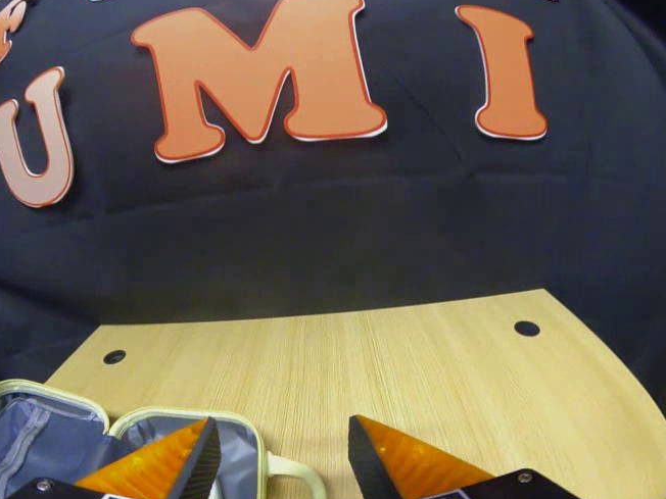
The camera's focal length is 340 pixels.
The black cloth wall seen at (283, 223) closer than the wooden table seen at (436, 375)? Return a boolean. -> False
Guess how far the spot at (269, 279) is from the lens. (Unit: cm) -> 61.3cm
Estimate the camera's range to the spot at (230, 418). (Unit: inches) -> 13.0in
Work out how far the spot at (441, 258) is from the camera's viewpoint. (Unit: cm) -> 60.2cm
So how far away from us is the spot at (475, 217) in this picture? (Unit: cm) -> 56.0cm
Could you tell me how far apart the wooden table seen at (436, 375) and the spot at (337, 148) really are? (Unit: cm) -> 41.6cm
